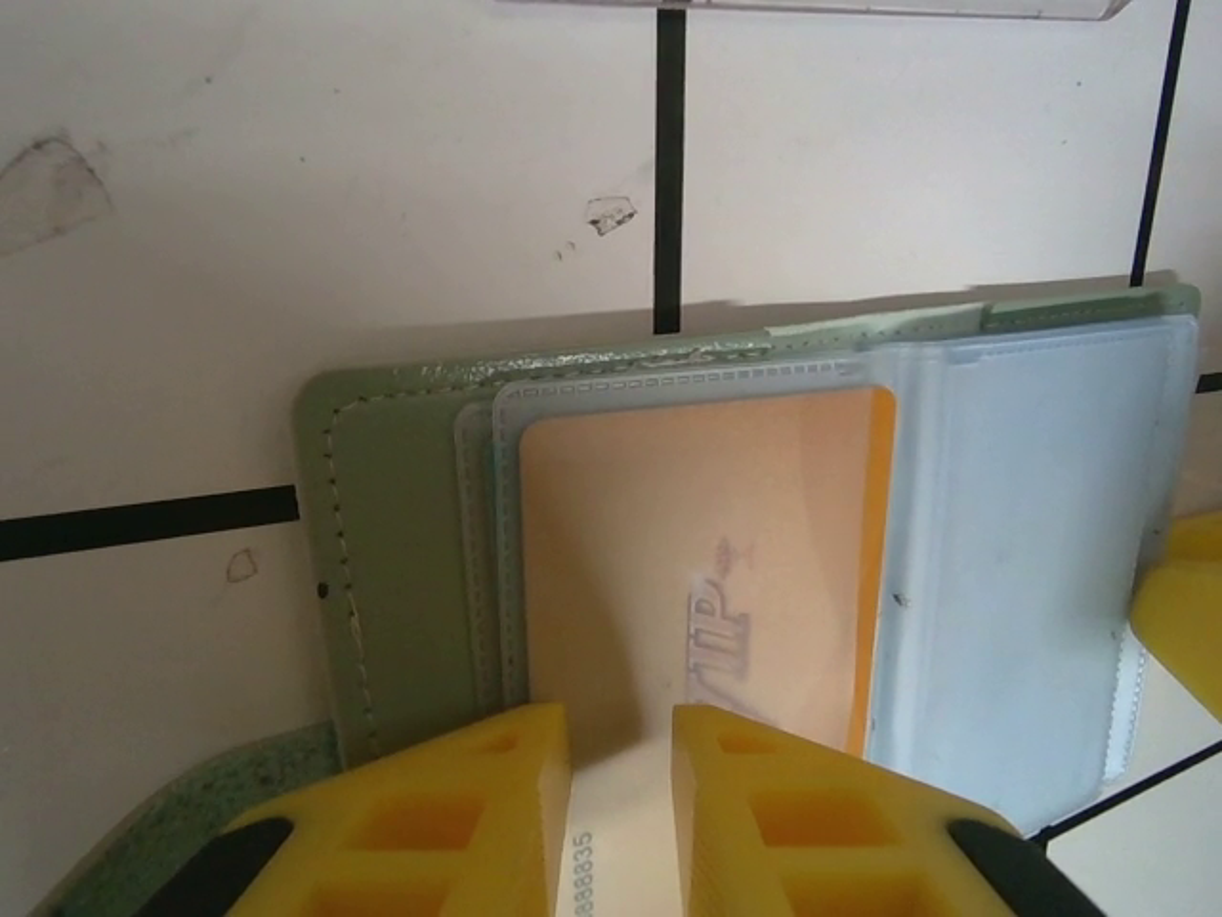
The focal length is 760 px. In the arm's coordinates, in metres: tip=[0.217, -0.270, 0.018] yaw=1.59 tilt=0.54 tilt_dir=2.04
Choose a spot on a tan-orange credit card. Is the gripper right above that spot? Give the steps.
Tan-orange credit card: pixel (707, 554)
Spot straight below the gripper: (600, 718)
Error right in the image ~ 0.015 m
Error up in the image ~ 0.021 m
Image right, in the arm's axes = (cos(yaw), sin(yaw)) = (cos(1.59), sin(1.59)) = (-0.019, 1.000)
Image up, in the arm's axes = (-sin(yaw), cos(yaw)) = (-1.000, -0.019)
Move = error right * image right + error up * image up = 0.015 * (-0.019, 1.000) + 0.021 * (-1.000, -0.019) = (-0.021, 0.015) m
New position = tip + move = (0.217, -0.270) + (-0.021, 0.015) = (0.196, -0.255) m
Length of the move = sqrt((-0.021)**2 + 0.015**2) = 0.026 m
Lined up (within 0.02 m)? 0.026 >= 0.02, so no
